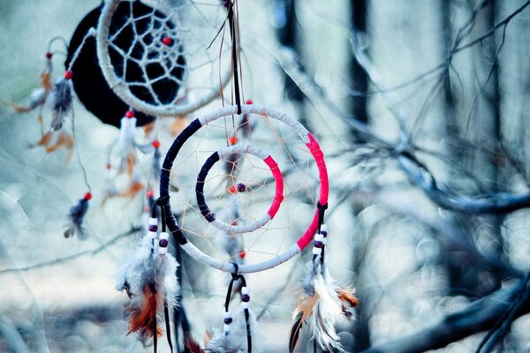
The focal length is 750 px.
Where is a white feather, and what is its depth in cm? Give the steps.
Position in the image: (125, 138)
Edge pixels: (121, 168), (129, 117)
Size in pixels = sqrt((129 - 121)^2 + (168 - 117)^2) = 52 px
Actual size: about 5.7 cm
Distance from the camera = focal length * actual size / size in pixels = 750 * 5.7 / 52 = 82.2 cm
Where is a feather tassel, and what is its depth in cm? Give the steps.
Position in the image: (149, 285)
Edge pixels: (146, 335), (154, 218)
Size in pixels = sqrt((154 - 146)^2 + (335 - 218)^2) = 117 px
Actual size: about 9.9 cm
Distance from the camera = focal length * actual size / size in pixels = 750 * 9.9 / 117 = 63.5 cm
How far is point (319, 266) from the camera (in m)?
0.660
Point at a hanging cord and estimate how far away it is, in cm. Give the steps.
Position in the image: (79, 153)
Edge pixels: (71, 109), (88, 191)
Size in pixels = sqrt((88 - 71)^2 + (191 - 109)^2) = 84 px
Actual size: about 9.4 cm
Distance from the camera = focal length * actual size / size in pixels = 750 * 9.4 / 84 = 83.9 cm
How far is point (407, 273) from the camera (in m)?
0.862
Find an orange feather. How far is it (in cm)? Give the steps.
Position in the image: (146, 313)
Edge pixels: (142, 332), (151, 284)
Size in pixels = sqrt((151 - 142)^2 + (332 - 284)^2) = 49 px
Actual size: about 4.1 cm
Distance from the camera = focal length * actual size / size in pixels = 750 * 4.1 / 49 = 62.8 cm
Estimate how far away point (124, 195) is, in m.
0.843
